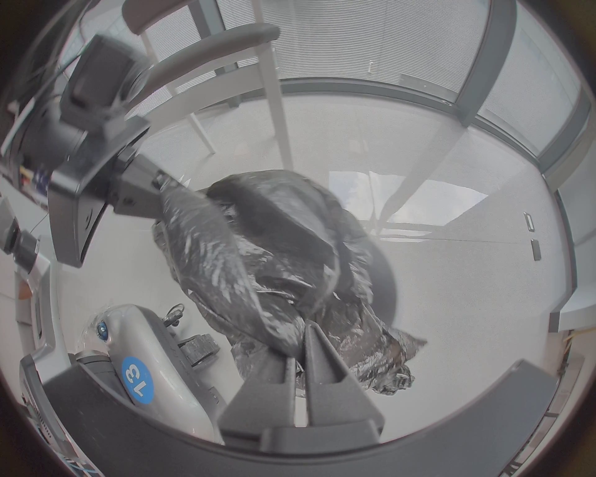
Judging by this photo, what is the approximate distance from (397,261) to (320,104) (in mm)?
876

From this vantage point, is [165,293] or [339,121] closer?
[165,293]

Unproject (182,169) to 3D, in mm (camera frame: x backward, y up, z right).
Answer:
(-661, 352, -575)

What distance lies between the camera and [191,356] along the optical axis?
284mm

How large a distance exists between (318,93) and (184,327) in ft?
4.336

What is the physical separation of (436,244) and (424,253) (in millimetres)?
65

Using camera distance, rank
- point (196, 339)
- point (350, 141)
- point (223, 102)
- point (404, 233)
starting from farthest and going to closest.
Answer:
1. point (223, 102)
2. point (350, 141)
3. point (404, 233)
4. point (196, 339)

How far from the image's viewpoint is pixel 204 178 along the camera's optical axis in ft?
2.002

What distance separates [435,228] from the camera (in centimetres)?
43.4

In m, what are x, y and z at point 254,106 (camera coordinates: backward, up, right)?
(-0.782, 0.805, -0.262)

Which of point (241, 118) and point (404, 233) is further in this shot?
point (241, 118)

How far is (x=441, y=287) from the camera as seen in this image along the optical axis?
1.231 feet

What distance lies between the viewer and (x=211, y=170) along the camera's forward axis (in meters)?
0.623

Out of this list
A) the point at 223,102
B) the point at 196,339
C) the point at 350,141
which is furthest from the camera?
the point at 223,102

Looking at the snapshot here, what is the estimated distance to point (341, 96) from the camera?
0.735 m

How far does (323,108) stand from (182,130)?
94.6 centimetres

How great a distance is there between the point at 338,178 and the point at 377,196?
15.1 cm

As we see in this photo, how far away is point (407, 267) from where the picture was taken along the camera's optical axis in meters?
0.412

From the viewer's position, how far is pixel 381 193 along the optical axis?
498 millimetres

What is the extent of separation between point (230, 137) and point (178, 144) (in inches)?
16.38

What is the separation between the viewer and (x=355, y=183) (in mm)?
520

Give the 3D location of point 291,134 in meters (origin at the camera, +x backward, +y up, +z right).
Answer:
(-0.646, 0.473, -0.025)

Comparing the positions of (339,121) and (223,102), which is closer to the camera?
(339,121)
